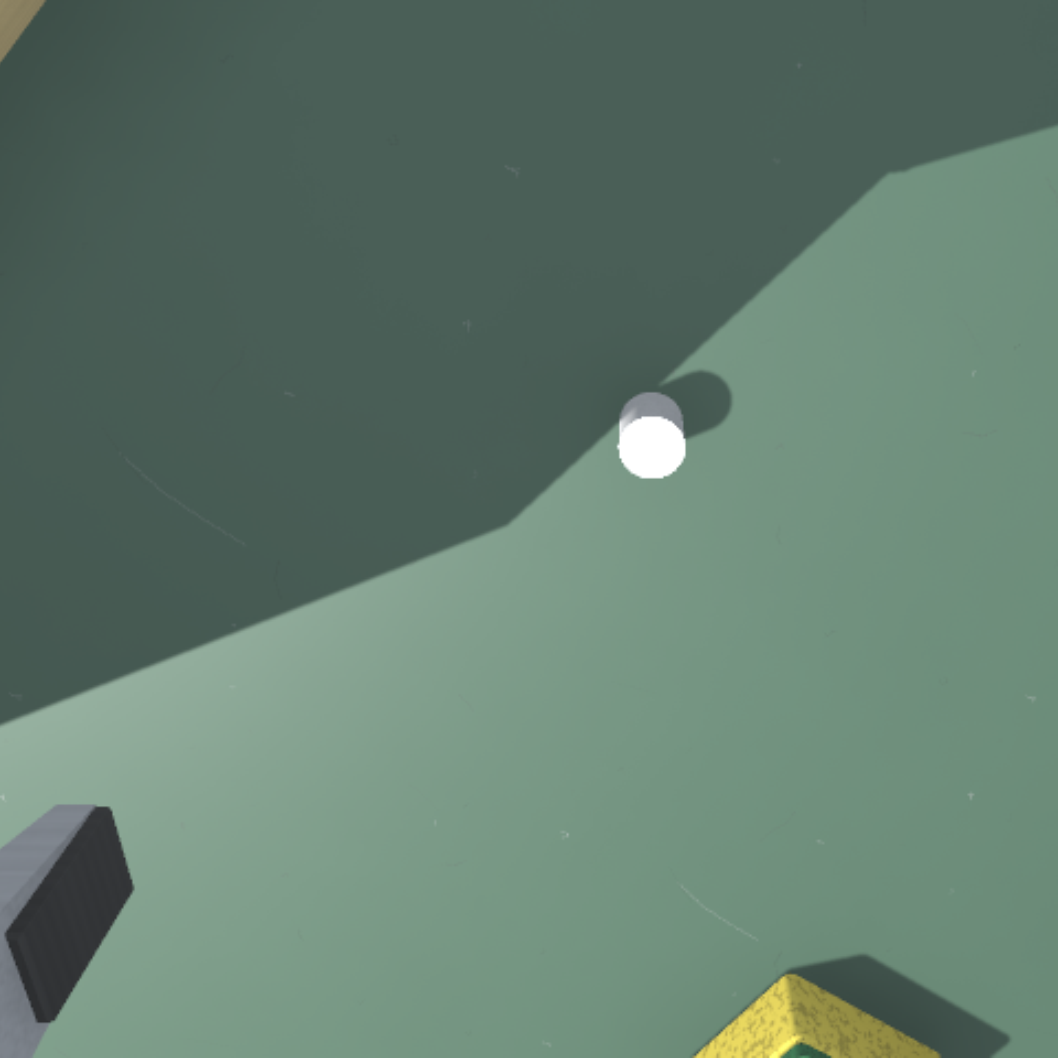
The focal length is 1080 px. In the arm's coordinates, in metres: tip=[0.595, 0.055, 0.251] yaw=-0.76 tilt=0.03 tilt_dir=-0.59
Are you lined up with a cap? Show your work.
Cap: at (651, 435)
Spot straight below the gripper: (650, 375)
Offset right in the picture: about 0.000 m
Offset up in the picture: about -0.008 m
Picture right, in the arm's axes = (cos(yaw), sin(yaw)) = (cos(-0.76), sin(-0.76)) = (0.725, -0.689)
Picture up, in the arm's axes = (-sin(yaw), cos(yaw)) = (0.689, 0.725)
Move = offset right * picture right + offset up * picture up = 0.000 * (0.725, -0.689) + (-0.008) * (0.689, 0.725) = (-0.006, -0.006) m
Goal = tip + move = (0.595, 0.055) + (-0.006, -0.006) = (0.589, 0.049) m
Distance to move = sqrt((-0.006)^2 + (-0.006)^2) = 0.008 m
Lined up (within 0.02 m)? 0.008 < 0.02, so yes
